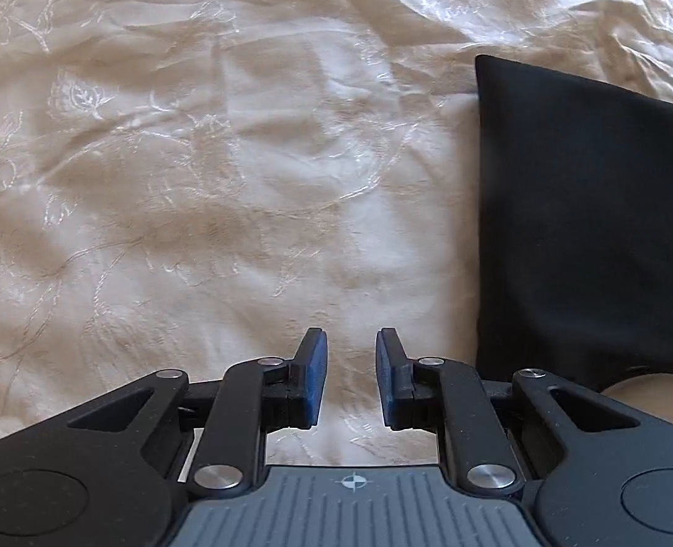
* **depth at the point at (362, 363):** 20.8 cm
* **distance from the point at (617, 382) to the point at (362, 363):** 13.6 cm
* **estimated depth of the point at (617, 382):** 20.5 cm
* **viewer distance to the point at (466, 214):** 23.3 cm
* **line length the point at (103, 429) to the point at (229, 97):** 21.5 cm
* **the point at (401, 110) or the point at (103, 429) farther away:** The point at (401, 110)
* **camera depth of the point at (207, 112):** 24.5 cm
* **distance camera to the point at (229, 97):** 24.9 cm
